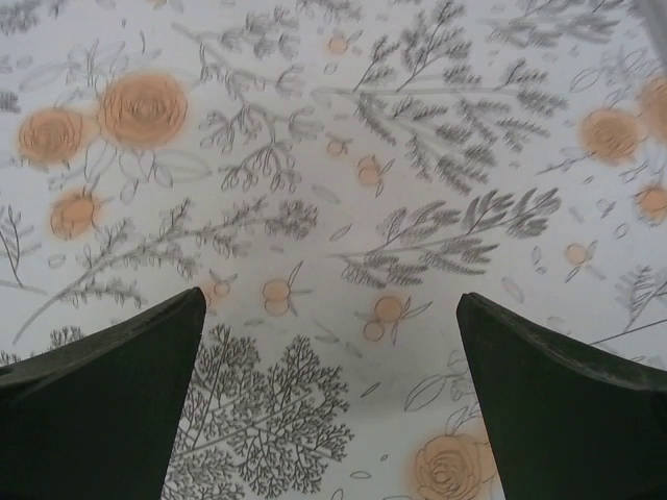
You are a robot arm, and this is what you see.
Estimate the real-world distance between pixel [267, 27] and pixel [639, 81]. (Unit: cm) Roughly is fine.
Roughly 19 cm
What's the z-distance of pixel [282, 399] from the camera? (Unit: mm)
Roughly 163 mm
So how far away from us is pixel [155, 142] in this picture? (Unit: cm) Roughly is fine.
Roughly 18 cm
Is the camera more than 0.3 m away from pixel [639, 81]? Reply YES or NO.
NO
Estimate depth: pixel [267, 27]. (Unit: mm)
Roughly 200 mm
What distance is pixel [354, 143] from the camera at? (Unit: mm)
Roughly 189 mm
